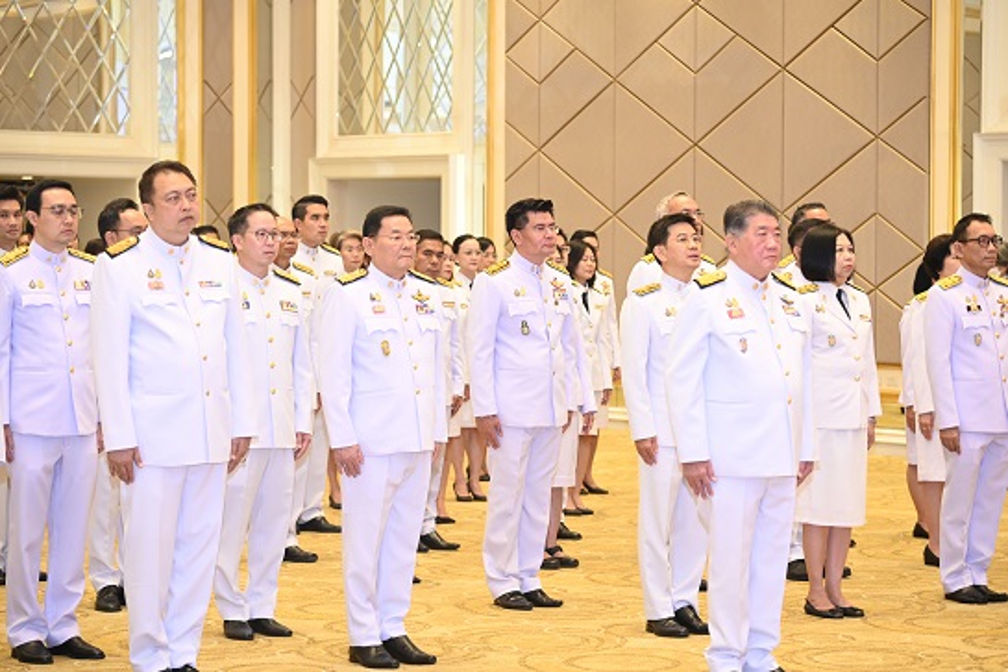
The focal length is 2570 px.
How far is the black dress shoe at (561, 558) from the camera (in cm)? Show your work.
Opposite edges: (543, 560), (579, 561)
Actual span across the line of sight ≈ 17.2 cm
Span in the image = √((579 - 543)² + (561 - 560)²) = 36 px
Distance = focal length · actual span / span in the image = 2570 · 17.2 / 36 = 1227.9 cm
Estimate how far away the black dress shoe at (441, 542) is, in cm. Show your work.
Opposite edges: (419, 543), (459, 544)
Actual span across the line of sight ≈ 20.6 cm
Span in the image = √((459 - 419)² + (544 - 543)²) = 40 px
Distance = focal length · actual span / span in the image = 2570 · 20.6 / 40 = 1323.6 cm
